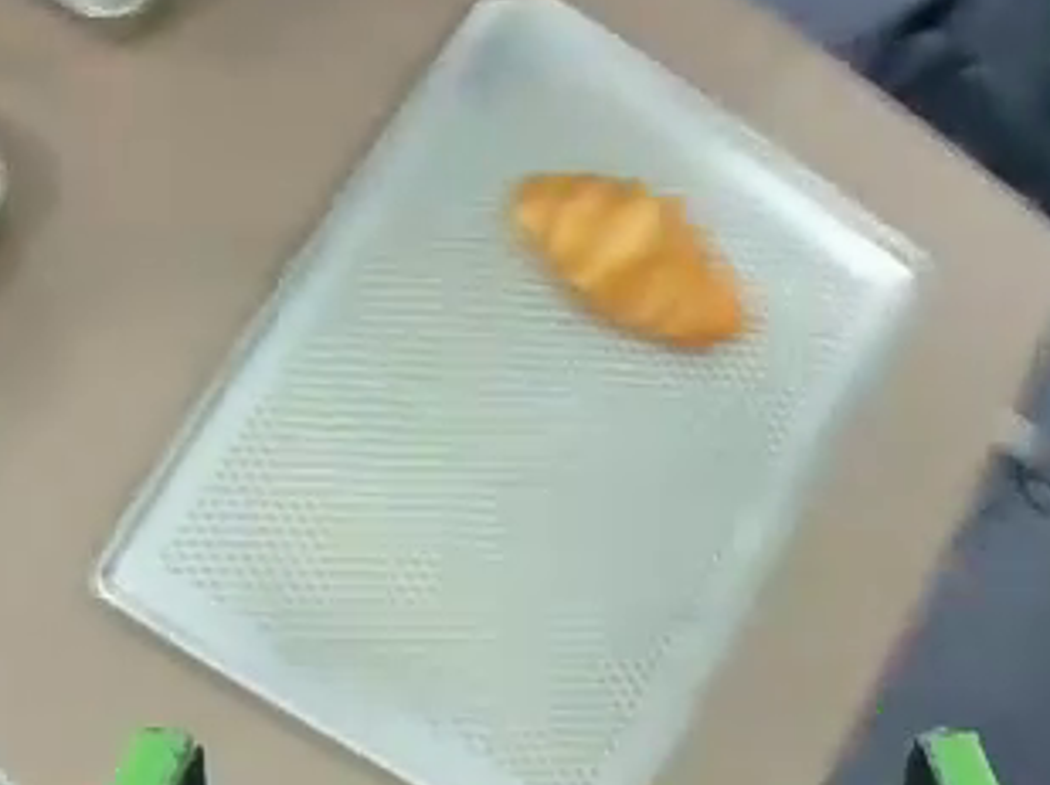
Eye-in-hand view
**When grasped by the same hand, would the croissant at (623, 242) stick out less far from the fingers than the tray at (470, 525)?**
Yes

**After setting the jaws for the croissant and then reaching for the tray at (470, 525), is the jaw gap too wide or too narrow?**
Too narrow

